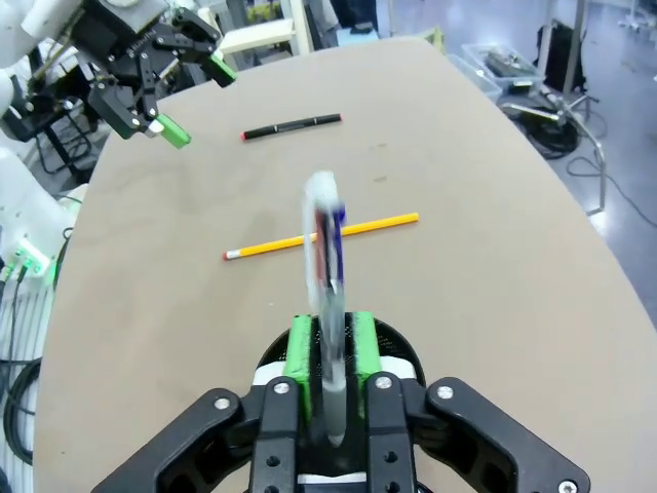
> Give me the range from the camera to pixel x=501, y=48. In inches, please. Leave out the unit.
79.5
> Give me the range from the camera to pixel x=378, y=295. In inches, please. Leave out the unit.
11.8
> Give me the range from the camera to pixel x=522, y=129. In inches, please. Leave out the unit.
67.5
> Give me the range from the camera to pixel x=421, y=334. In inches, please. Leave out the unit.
10.8
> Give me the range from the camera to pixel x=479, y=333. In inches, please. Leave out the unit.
10.4
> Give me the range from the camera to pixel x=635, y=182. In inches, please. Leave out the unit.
55.8
